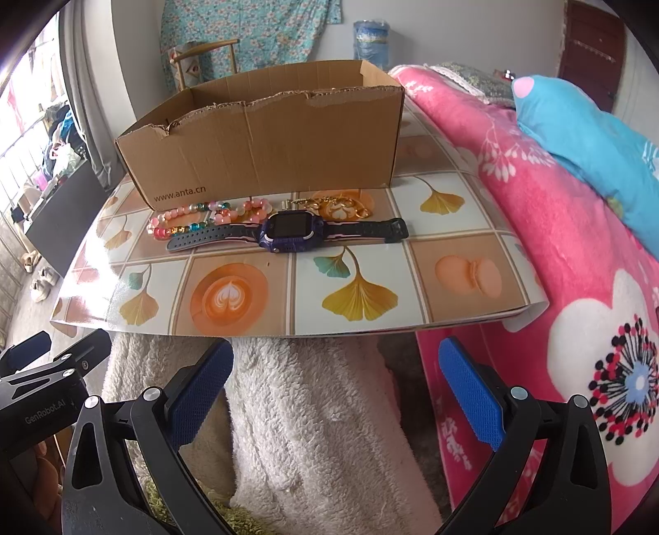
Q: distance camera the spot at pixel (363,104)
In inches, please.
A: 6.6 in
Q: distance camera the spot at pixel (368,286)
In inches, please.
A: 6.8 in
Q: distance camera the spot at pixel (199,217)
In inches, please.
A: 8.9 in
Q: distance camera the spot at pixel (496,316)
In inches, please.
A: 6.1 in
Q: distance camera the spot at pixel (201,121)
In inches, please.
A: 6.4 in
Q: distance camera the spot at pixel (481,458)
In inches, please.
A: 10.5 in
